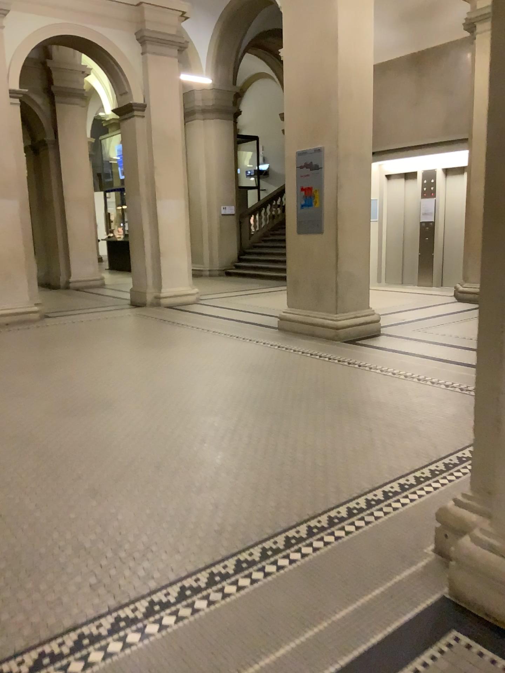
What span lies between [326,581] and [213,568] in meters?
0.42

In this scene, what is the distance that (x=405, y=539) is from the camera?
226 cm

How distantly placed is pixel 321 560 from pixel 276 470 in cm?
81

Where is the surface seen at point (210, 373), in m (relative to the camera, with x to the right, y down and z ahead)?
(-0.35, 0.38, 4.84)

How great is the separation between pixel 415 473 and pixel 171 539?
4.23 feet

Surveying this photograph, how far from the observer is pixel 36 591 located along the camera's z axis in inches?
78.7

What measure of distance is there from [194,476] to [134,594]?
3.08 feet

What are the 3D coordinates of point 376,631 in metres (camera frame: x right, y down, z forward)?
(0.39, 0.95, 1.76)

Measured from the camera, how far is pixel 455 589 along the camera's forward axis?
74.3 inches

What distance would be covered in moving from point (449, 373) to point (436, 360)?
408mm

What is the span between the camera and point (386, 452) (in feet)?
10.2

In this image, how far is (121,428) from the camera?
11.8 feet

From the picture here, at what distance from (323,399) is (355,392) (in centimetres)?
31

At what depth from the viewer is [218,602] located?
6.31 ft

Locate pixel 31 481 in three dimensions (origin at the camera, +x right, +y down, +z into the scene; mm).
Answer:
(-1131, 783, 2883)

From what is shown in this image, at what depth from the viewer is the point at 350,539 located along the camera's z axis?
7.47 feet

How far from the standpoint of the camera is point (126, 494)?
2.69 m

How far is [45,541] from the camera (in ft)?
7.58
